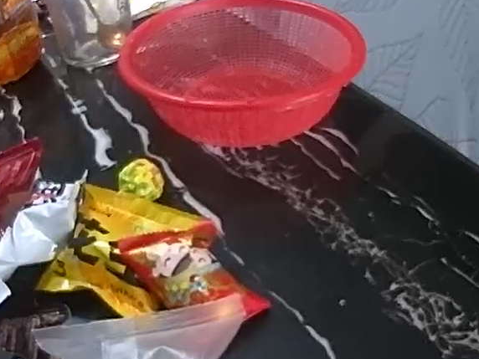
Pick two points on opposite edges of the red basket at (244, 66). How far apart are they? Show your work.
Physical size: about 16.5 cm
Edges: (117, 65), (357, 75)
Size in the image = sqrt((357 - 117)^2 + (75 - 65)^2) = 240 px
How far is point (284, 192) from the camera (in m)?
0.330
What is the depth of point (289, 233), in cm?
30.4
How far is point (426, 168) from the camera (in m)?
0.344
